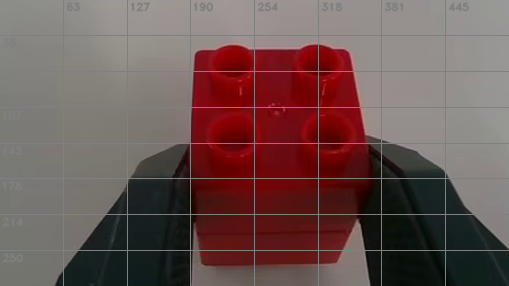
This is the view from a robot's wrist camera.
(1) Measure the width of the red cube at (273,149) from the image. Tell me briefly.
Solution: Maybe 30 millimeters.
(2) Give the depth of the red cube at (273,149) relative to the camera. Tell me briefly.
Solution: About 86 millimeters from the camera.
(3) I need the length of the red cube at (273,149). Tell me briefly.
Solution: Around 43 millimeters long.
